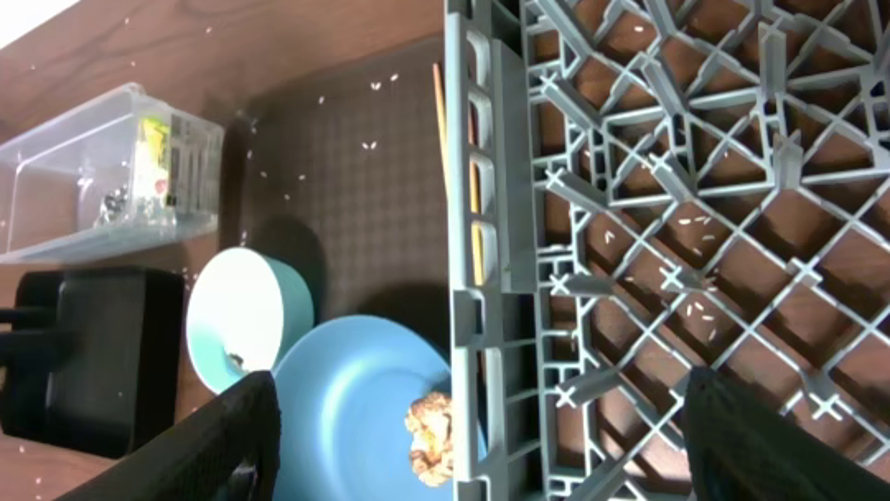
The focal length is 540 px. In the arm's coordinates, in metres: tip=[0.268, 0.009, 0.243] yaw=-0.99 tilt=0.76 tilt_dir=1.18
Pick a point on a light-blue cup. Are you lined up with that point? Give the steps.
Light-blue cup: at (251, 313)
Going straight down, the gripper lands at: (691, 345)
Gap right in the image ≈ -0.361 m
Gap up in the image ≈ 0.015 m
Image right, in the arm's axes = (cos(yaw), sin(yaw)) = (cos(-0.99), sin(-0.99)) = (0.549, -0.836)
Image up, in the arm's axes = (-sin(yaw), cos(yaw)) = (0.836, 0.549)
Move = gap right × image right + gap up × image up = -0.361 × (0.549, -0.836) + 0.015 × (0.836, 0.549) = (-0.186, 0.310) m
Target = tip + move = (0.268, 0.009) + (-0.186, 0.310) = (0.082, 0.319) m
Distance to move = √((-0.186)² + 0.310²) = 0.362 m
Lined up (within 0.02 m)? 0.362 ≥ 0.02, so no
